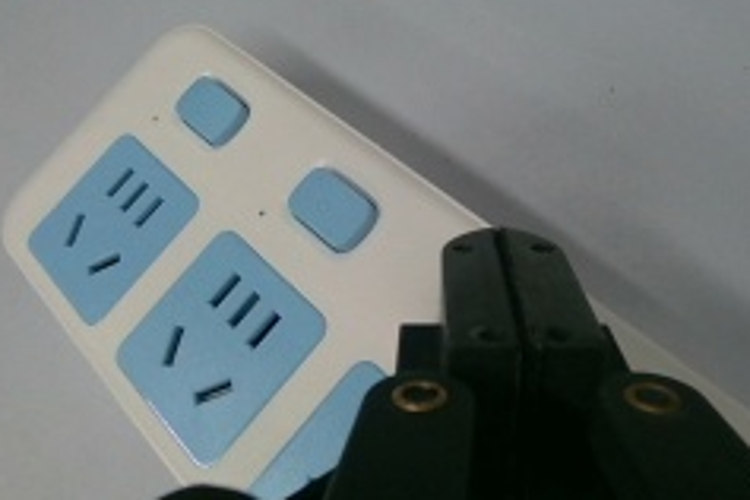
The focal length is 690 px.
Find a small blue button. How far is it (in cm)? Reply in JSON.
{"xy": [330, 207], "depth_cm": 12.8}
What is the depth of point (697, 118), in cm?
14.3
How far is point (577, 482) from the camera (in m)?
0.077
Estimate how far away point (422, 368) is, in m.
0.084
